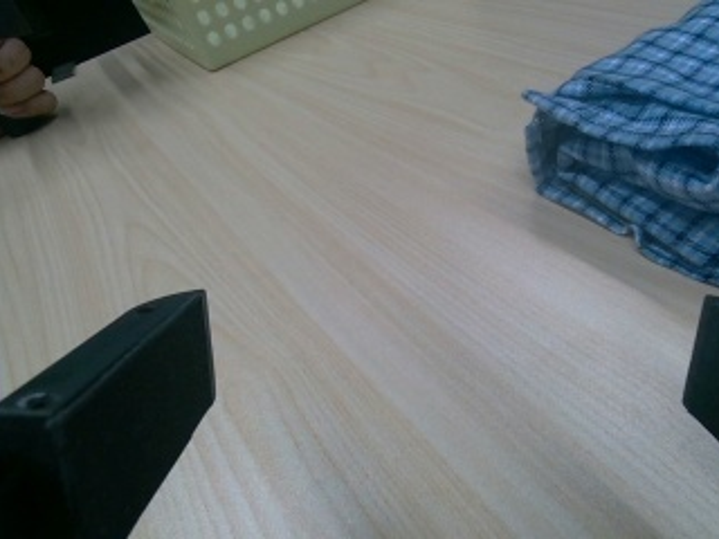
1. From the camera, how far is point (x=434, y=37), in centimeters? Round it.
Around 33cm.
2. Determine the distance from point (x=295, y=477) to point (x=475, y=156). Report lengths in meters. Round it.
About 0.15m, straight-line.
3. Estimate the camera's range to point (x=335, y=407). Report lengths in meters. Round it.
It's roughly 0.15m from the lens.
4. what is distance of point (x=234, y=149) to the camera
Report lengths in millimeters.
I'd say 287mm.
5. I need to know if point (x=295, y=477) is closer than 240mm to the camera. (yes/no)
yes
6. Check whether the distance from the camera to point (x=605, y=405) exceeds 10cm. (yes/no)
yes
